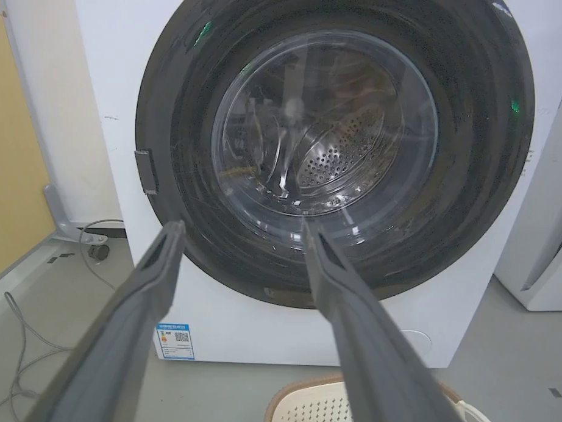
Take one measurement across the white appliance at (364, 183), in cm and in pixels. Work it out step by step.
Real size: about 59.1 cm
Opposite edges: (115, 183), (528, 183)
Size in the image = 528 - 115 = 413 px
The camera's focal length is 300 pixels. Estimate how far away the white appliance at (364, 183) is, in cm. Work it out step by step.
Depth = focal length * real size / size in the image = 300 * 59.1 / 413 = 42.9 cm
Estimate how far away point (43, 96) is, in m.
0.898
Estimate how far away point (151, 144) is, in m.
0.385
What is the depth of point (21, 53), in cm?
84.3
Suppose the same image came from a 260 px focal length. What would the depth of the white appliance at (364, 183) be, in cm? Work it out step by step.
Depth = focal length * real size / size in the image = 260 * 59.1 / 413 = 37.2 cm
